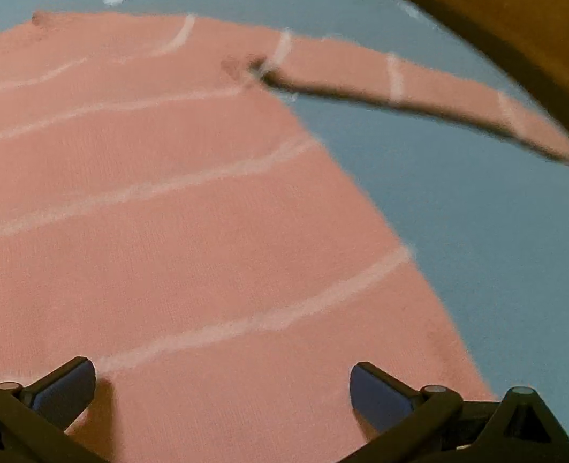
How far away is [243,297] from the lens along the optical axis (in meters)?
0.172

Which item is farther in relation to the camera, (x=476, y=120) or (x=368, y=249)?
(x=476, y=120)

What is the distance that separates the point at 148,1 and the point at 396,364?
511mm

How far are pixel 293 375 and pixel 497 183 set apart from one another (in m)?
0.233

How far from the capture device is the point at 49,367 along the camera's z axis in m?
0.132

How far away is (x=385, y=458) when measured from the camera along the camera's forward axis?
0.063 metres

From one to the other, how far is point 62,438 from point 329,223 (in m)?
0.167

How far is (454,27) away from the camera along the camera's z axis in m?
0.580

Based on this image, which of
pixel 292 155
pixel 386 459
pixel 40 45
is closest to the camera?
pixel 386 459

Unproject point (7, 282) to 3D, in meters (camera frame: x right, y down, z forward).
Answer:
(-0.127, 0.021, 0.152)

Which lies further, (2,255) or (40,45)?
(40,45)

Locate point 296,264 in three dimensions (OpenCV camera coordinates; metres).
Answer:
(0.006, 0.015, 0.189)

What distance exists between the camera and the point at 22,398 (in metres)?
0.077

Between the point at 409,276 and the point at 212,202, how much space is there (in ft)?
0.355

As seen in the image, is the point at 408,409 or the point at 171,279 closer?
the point at 408,409

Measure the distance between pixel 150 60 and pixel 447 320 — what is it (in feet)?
0.968

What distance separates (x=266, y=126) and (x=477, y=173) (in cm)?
16.6

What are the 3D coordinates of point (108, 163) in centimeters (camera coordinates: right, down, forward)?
(-10.0, -4.2, 21.3)

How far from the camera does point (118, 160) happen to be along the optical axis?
216 mm

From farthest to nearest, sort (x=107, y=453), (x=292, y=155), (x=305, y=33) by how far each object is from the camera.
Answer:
(x=305, y=33)
(x=292, y=155)
(x=107, y=453)

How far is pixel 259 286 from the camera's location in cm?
17.7

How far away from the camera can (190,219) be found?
0.641 ft

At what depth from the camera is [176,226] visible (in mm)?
191
